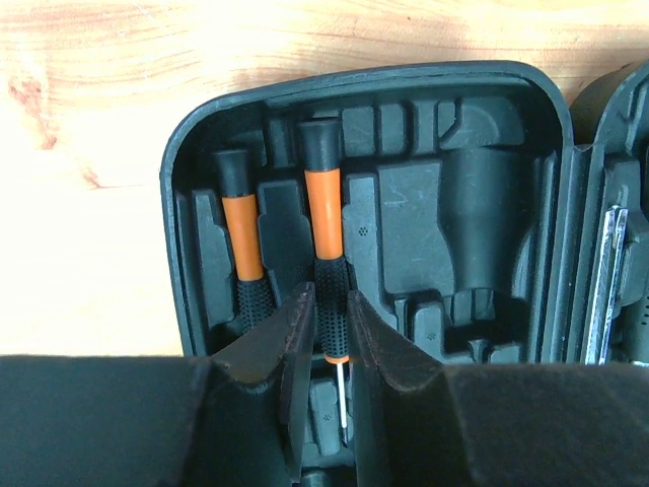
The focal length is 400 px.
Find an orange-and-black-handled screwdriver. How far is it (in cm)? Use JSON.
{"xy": [320, 132], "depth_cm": 12.3}
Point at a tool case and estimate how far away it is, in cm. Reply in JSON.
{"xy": [497, 200], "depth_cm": 16.3}
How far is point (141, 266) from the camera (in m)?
0.166
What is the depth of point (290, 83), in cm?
12.2
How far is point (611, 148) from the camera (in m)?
0.164
